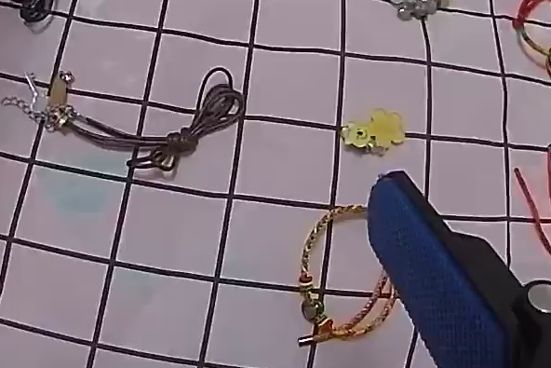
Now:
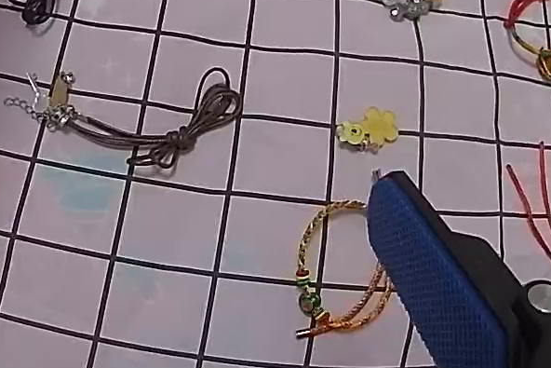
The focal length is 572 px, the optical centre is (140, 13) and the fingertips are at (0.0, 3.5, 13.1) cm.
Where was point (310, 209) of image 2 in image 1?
[314, 213]
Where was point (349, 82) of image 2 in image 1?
[355, 83]
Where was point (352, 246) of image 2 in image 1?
[356, 252]
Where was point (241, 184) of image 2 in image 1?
[243, 188]
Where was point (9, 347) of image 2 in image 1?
[6, 351]
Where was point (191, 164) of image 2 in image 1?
[192, 166]
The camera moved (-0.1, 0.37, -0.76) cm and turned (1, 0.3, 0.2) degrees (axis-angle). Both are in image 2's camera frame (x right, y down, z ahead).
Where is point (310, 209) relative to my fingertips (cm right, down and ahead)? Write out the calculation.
Match in image 1: (314, 213)
Lens distortion: too large to triangulate
Depth by eye ≈ 24.3 cm
Right of the camera ≈ 7.8 cm
Down from the camera ≈ 9.0 cm
From the fingertips = (right, down, depth) − fingertips = (7.8, 9.0, 24.3) − (0.0, 3.5, 13.1) = (7.8, 5.5, 11.2) cm
If I closed now, would that point be between the fingertips? no
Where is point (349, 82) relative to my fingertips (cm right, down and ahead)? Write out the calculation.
Match in image 1: (355, 83)
Lens distortion: large, but it mostly cancels out here
With the camera's turn undone = (355, 83) rotated by (-1, -0.3, -0.2) degrees = (352, 92)
Parallax in y = 92 − 82 = 10 px
Pixels from centre = 92 − 13 = 79 px
Depth = (focal length × move down − pixels from centre × move ahead) / parallax = (572 × 0.37 − 79 × (-0.76)) / 10 = (211.64 − (-60.04)) / 10 = 271.68 / 10 = 27.2 cm
Right of the camera ≈ 10.5 cm
Down from the camera ≈ 3.5 cm
From the fingertips = (right, down, depth) − fingertips = (10.5, 3.5, 27.2) − (0.0, 3.5, 13.1) = (10.5, 0.0, 14.1) cm
If I closed now, would that point be between the fingertips? no
